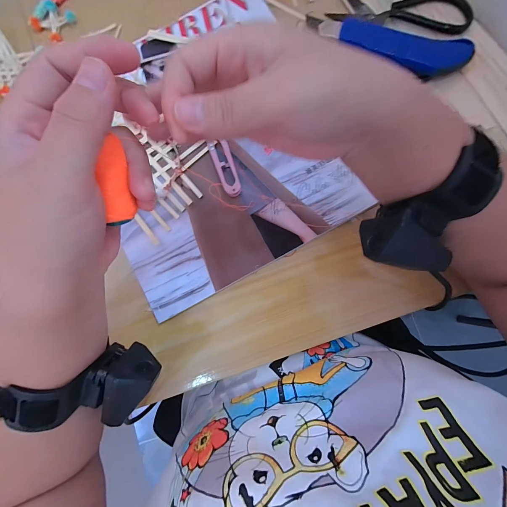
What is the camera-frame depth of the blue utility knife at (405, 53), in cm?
28.9
